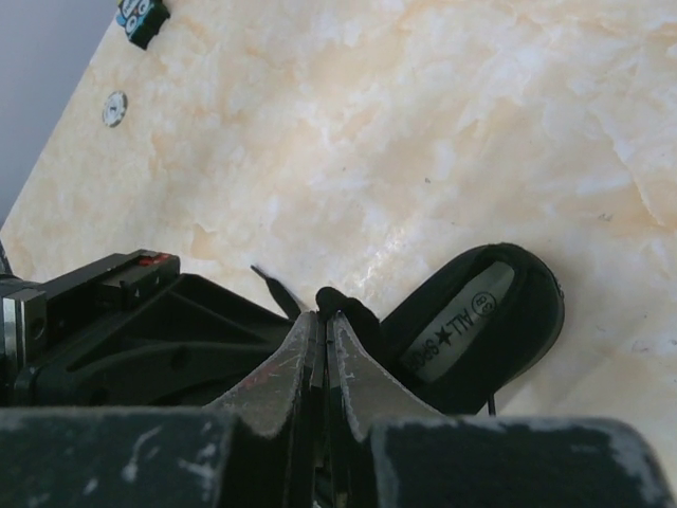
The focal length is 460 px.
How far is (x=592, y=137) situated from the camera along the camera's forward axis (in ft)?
0.791

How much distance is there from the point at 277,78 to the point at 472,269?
246mm

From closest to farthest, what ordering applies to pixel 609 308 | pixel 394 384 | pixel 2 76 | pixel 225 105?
pixel 394 384, pixel 609 308, pixel 225 105, pixel 2 76

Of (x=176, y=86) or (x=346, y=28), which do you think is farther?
(x=176, y=86)

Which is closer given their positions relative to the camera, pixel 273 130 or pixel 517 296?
pixel 517 296

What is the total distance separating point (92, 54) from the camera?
1.925 ft

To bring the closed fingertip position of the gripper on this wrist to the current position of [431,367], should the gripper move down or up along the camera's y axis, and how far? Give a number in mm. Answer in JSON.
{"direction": "down", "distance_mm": 35}

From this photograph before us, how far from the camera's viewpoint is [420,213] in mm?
287

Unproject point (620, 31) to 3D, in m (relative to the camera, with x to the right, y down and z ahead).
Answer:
(0.150, -0.118, 0.242)

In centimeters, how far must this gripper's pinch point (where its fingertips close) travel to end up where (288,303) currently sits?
18.3

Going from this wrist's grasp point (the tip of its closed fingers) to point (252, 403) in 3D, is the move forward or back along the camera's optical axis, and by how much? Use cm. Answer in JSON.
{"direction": "back", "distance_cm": 7.3}

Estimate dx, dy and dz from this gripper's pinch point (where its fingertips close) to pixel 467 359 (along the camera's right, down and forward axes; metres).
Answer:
(0.061, 0.025, 0.053)

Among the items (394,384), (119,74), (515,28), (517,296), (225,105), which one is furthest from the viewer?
(119,74)

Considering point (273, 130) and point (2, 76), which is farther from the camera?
point (2, 76)

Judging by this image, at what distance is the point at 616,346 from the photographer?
221 mm

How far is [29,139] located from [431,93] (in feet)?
1.879

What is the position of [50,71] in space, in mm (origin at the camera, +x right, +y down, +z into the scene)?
(-366, -232, 575)

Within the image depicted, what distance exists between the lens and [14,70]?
55.1 cm

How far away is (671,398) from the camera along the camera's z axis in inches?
8.14

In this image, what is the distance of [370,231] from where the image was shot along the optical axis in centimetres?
30.4

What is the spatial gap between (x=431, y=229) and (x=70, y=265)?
1.355 ft

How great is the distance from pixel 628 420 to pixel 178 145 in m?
0.401

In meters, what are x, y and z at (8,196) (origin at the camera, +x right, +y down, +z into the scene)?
(-0.470, -0.082, 0.645)

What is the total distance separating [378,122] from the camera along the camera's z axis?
0.314m

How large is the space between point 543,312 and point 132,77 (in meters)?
0.473

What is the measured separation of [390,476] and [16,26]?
0.682 meters

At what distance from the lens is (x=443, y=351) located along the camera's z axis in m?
0.224
